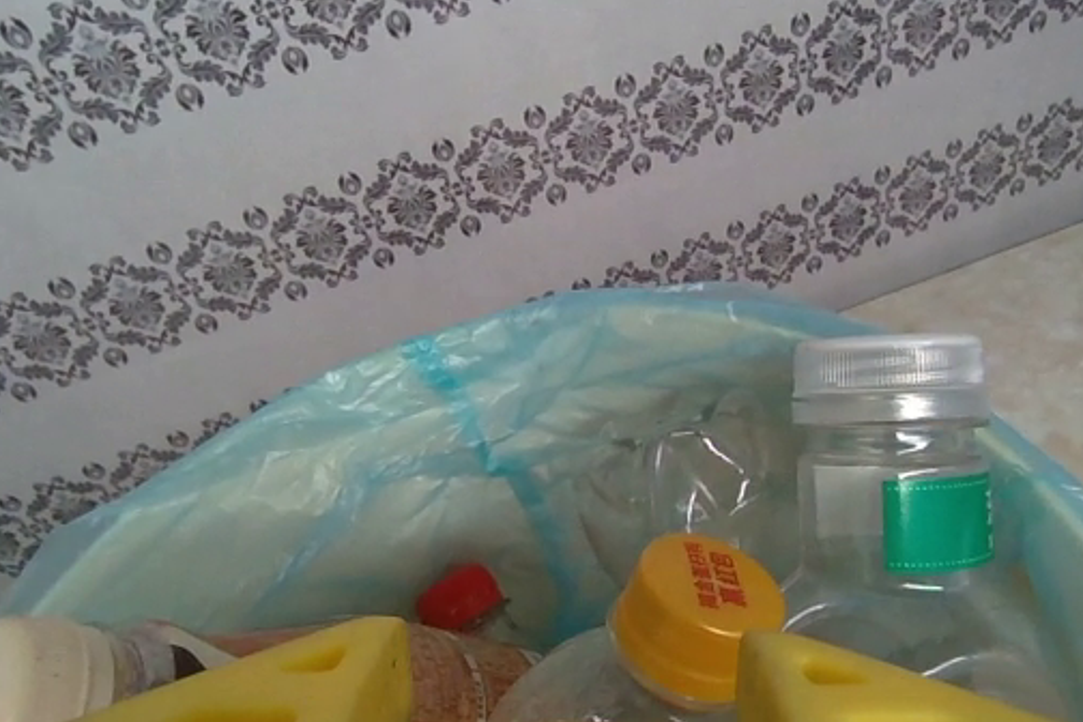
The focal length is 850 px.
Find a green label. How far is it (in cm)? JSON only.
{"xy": [897, 491], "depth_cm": 17.3}
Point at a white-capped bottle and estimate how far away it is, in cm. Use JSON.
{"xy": [5, 703], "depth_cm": 14.5}
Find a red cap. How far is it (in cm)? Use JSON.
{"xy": [460, 596], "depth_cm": 29.7}
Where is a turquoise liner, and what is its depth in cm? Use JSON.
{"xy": [518, 396], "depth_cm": 27.5}
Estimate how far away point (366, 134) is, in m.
0.494
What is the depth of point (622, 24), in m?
0.499
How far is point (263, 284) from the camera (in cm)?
53.1
